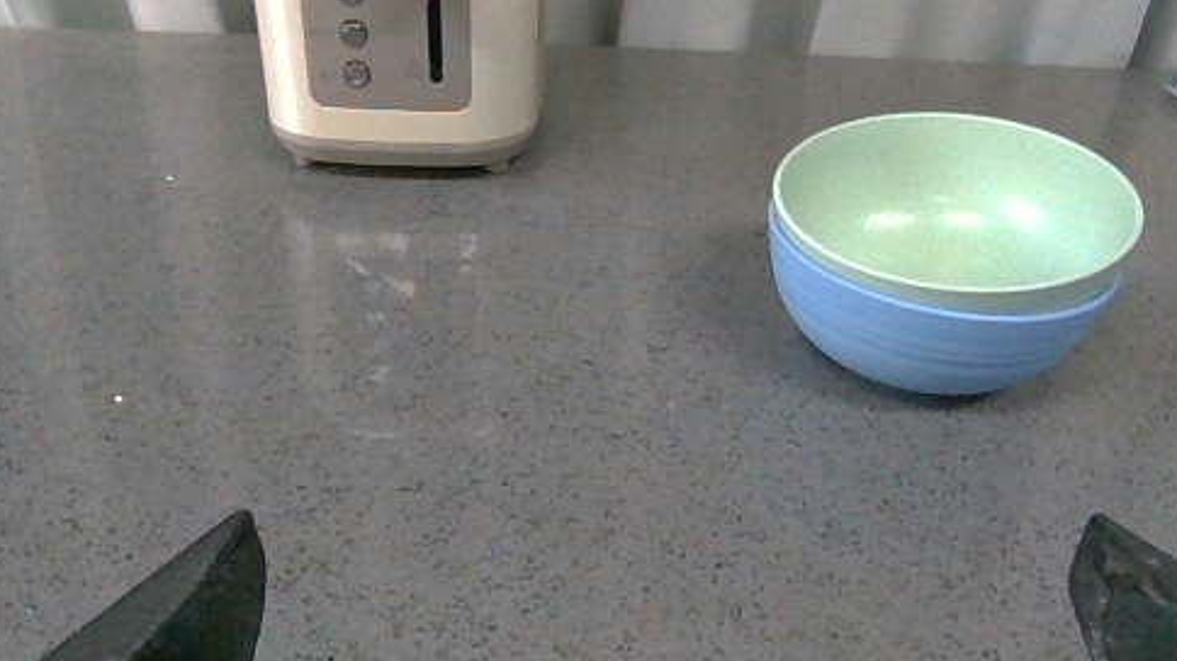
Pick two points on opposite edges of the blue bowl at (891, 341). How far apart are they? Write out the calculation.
True span ≈ 10.9 cm
Edge pixels: (777, 285), (1073, 345)
Apparent span = sqrt((1073 - 777)^2 + (345 - 285)^2) = 302 px
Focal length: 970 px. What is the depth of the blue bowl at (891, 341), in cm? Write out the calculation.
Depth = focal length * true span / apparent span = 970 * 10.9 / 302 = 35.0 cm
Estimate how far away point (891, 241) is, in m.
0.441
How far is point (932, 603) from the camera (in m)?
0.294
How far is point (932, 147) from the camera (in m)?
0.429
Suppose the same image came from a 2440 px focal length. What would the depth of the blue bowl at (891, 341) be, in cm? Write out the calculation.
Depth = focal length * true span / apparent span = 2440 * 10.9 / 302 = 88.1 cm
